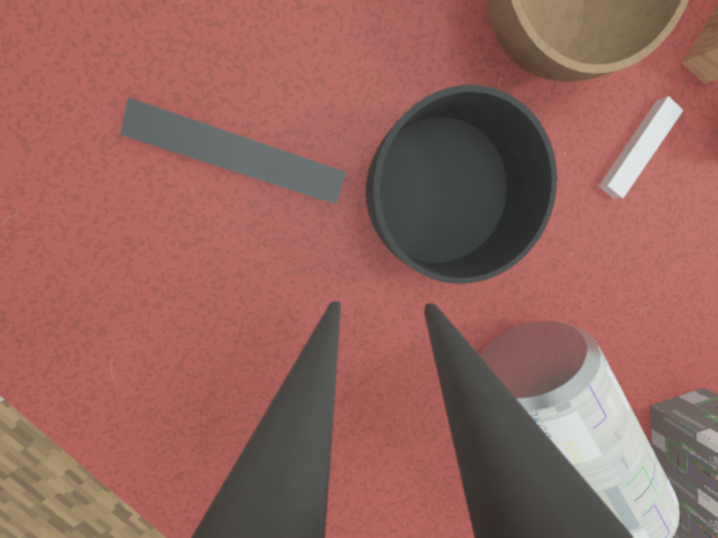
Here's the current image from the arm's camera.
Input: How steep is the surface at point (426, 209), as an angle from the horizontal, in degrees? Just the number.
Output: 0
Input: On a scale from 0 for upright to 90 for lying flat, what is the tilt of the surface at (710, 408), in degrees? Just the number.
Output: 0
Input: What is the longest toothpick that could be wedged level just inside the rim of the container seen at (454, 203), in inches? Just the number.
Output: 3
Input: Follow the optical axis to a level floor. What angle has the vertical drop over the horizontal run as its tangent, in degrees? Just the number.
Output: 77
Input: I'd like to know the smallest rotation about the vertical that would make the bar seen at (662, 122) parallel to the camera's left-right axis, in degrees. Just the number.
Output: 58
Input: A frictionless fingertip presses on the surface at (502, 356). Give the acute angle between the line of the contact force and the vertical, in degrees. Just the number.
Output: 90
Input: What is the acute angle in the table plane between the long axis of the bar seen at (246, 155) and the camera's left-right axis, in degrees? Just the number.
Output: 18
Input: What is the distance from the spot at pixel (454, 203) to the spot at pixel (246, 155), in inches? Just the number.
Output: 5
